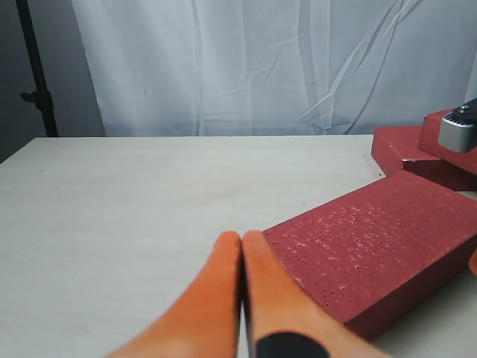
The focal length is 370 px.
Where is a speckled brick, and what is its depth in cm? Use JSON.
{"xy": [371, 251], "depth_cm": 33.2}
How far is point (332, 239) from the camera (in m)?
0.347
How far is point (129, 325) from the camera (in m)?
0.329
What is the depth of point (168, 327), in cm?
6.8
